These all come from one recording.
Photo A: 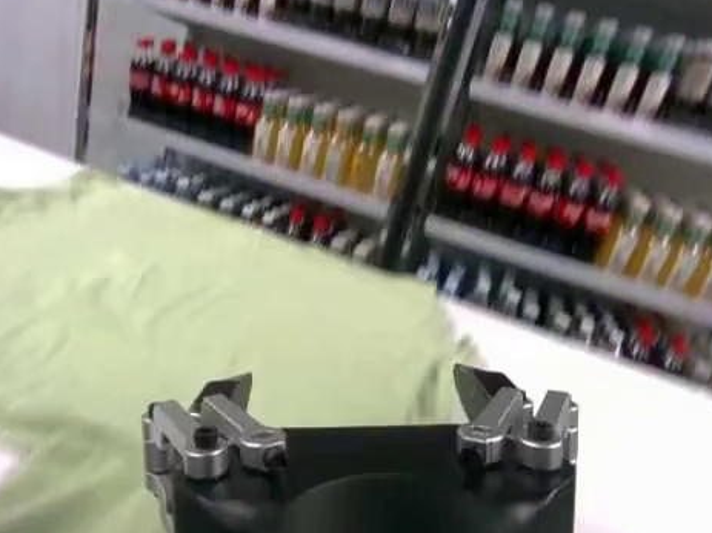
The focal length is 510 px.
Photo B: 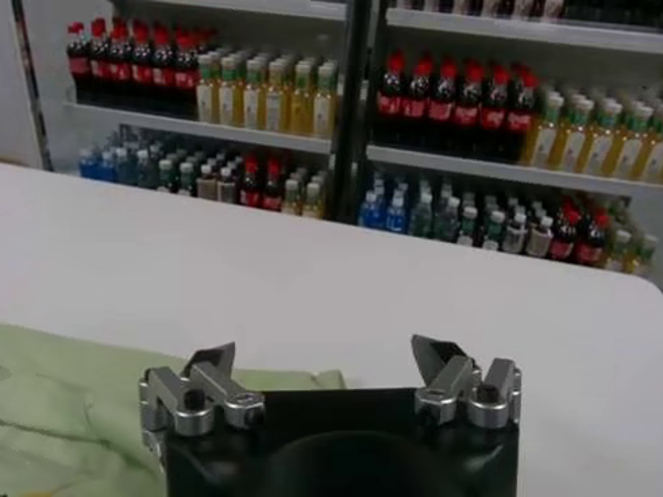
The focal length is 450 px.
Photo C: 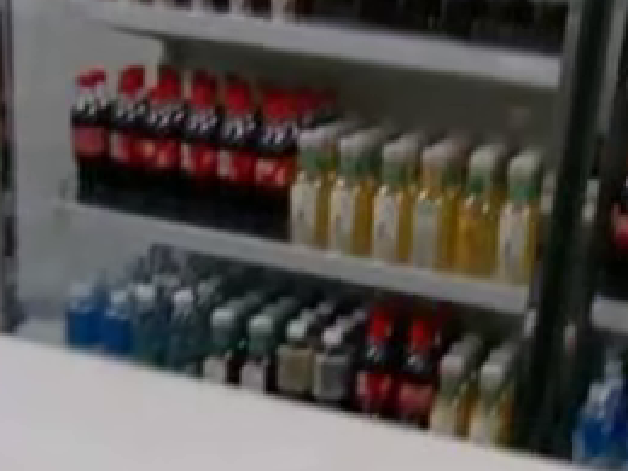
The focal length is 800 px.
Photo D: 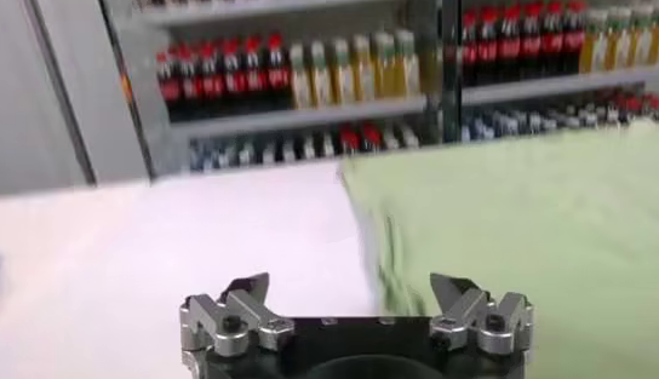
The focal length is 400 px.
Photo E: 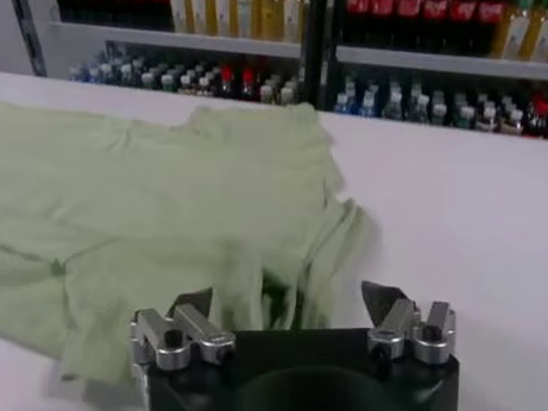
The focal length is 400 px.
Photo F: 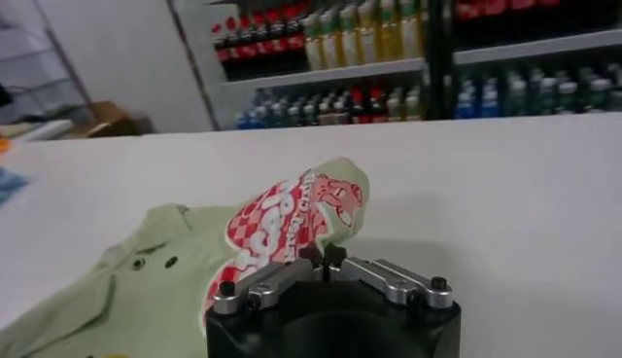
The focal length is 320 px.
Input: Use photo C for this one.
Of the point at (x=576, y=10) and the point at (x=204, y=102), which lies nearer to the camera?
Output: The point at (x=576, y=10).
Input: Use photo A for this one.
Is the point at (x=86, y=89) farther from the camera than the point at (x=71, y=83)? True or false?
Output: False.
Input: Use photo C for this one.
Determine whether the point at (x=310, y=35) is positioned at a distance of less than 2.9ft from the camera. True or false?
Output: False.
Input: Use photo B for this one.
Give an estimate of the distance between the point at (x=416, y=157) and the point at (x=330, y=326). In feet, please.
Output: 3ft.
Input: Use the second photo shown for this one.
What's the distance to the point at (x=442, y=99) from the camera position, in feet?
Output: 4ft.
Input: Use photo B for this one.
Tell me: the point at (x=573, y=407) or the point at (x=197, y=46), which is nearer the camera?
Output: The point at (x=573, y=407).
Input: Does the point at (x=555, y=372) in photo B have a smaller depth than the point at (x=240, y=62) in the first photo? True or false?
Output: True.
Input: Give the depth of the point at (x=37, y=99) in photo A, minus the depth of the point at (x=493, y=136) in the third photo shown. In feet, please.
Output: 3ft.
